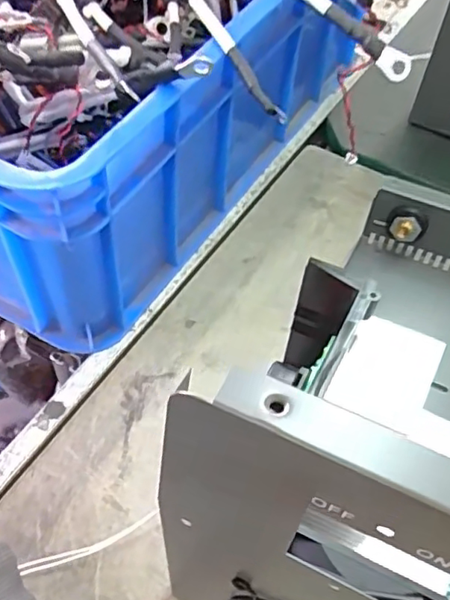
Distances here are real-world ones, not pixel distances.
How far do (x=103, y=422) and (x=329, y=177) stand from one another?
1.308 feet

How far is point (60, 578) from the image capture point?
39.3 cm

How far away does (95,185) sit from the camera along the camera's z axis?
0.414 metres

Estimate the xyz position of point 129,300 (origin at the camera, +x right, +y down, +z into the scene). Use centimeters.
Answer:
(-9.3, 0.3, 55.5)

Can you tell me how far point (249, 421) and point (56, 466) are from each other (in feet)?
1.145

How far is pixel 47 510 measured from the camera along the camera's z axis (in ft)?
1.407

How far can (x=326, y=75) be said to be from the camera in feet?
2.715

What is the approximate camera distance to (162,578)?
1.313 feet

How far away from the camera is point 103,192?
41.9 centimetres

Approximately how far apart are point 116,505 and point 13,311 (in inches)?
8.92

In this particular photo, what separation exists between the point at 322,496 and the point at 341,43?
2.441ft

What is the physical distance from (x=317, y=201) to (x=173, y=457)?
538 mm

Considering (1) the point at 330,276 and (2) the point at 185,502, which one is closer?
(2) the point at 185,502

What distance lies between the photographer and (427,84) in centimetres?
73.8

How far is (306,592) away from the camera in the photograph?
0.249 metres

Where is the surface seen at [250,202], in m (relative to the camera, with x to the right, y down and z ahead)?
(0.026, -0.103, 0.677)

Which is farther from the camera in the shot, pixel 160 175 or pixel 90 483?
pixel 160 175

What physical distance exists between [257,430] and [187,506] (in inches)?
3.70

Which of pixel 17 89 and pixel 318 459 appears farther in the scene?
pixel 17 89

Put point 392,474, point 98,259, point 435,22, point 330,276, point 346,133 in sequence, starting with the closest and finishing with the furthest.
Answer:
point 392,474
point 330,276
point 98,259
point 346,133
point 435,22

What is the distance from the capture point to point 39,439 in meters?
0.465

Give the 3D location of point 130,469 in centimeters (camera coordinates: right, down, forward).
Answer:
(-8.0, 14.2, 45.7)

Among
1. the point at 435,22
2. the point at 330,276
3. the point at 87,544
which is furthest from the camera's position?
the point at 435,22
